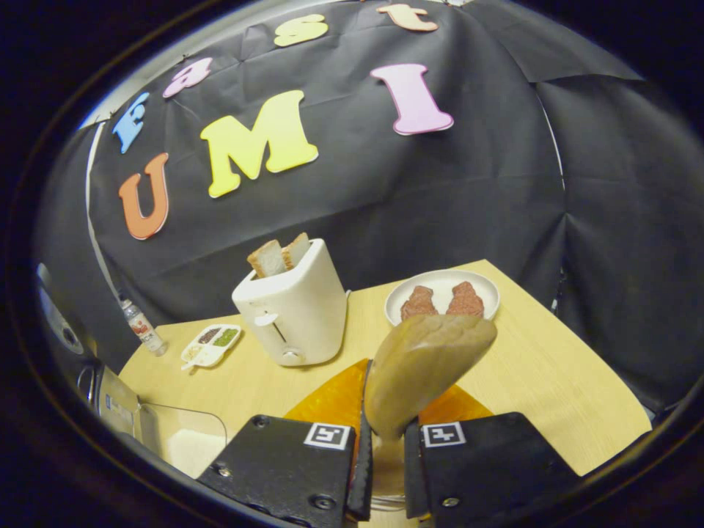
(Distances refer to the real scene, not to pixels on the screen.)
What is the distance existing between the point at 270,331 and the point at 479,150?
26.68 inches

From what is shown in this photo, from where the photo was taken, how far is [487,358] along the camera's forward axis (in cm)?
25.0

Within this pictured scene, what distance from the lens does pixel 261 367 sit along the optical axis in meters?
0.366

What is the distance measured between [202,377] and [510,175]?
0.952 m

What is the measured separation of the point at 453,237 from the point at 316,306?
0.451 metres

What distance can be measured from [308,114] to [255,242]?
0.429 metres

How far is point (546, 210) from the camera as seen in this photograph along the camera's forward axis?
0.534 metres

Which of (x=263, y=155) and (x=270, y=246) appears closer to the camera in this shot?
(x=270, y=246)

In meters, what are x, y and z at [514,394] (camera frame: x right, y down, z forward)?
(0.177, 0.170, 0.179)

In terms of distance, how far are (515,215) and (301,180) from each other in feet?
2.011

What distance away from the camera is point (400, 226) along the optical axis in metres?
0.599

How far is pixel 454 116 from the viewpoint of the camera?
0.477 meters

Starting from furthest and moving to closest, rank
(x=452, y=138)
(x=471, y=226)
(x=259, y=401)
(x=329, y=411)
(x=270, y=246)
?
(x=471, y=226), (x=452, y=138), (x=270, y=246), (x=259, y=401), (x=329, y=411)

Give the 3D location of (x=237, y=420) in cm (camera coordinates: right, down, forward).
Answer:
(-18.7, 26.2, 24.9)

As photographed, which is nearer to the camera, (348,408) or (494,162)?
(348,408)

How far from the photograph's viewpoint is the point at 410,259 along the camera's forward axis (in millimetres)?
629

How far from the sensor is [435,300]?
40.7cm

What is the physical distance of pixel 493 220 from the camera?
572mm

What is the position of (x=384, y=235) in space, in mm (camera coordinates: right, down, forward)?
(84, -86, 608)

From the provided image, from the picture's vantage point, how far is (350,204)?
1.919 feet

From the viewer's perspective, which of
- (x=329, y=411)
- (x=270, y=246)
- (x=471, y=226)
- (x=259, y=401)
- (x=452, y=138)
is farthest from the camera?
(x=471, y=226)

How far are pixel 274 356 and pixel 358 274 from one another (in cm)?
36.7
